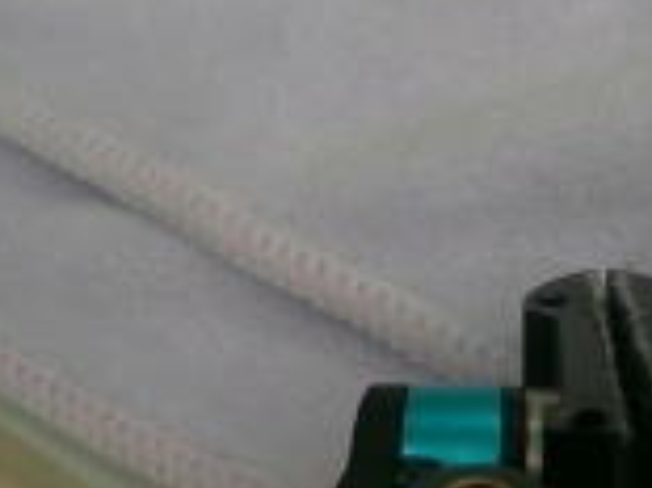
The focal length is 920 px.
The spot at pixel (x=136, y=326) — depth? 137 millimetres
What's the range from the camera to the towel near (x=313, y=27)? 153 millimetres
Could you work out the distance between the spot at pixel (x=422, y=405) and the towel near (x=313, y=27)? 86 millimetres
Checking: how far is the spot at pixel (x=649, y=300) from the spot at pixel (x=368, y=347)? 46 millimetres
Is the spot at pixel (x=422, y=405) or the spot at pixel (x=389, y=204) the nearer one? the spot at pixel (x=422, y=405)
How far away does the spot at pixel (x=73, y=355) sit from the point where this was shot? 137 millimetres
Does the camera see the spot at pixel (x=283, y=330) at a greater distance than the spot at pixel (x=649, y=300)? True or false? true
